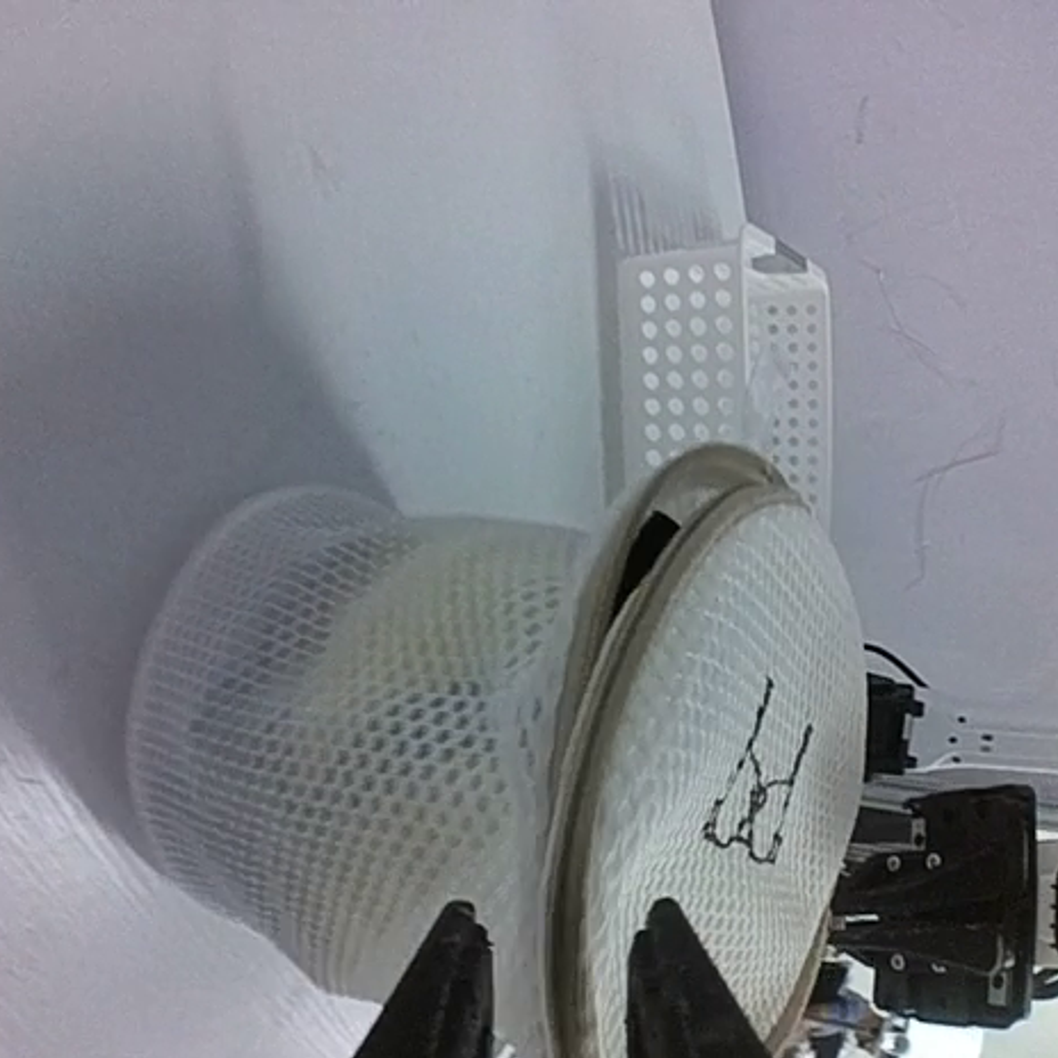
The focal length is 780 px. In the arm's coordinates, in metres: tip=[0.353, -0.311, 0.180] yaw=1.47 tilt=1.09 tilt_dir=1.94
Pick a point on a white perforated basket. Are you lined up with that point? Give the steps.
White perforated basket: pixel (723, 324)
Spot straight below the gripper: (41, 716)
Error right in the picture ~ 0.320 m
Error up in the picture ~ 0.158 m
Picture right, in the arm's axes = (cos(yaw), sin(yaw)) = (cos(1.47), sin(1.47)) = (0.101, 0.995)
Picture up, in the arm's axes = (-sin(yaw), cos(yaw)) = (-0.995, 0.101)
Move = error right * picture right + error up * picture up = 0.320 * (0.101, 0.995) + 0.158 * (-0.995, 0.101) = (-0.125, 0.334) m
Target = tip + move = (0.353, -0.311) + (-0.125, 0.334) = (0.228, 0.023) m
Length of the move = sqrt((-0.125)**2 + 0.334**2) = 0.357 m
Lined up (within 0.02 m)? 0.357 >= 0.02, so no
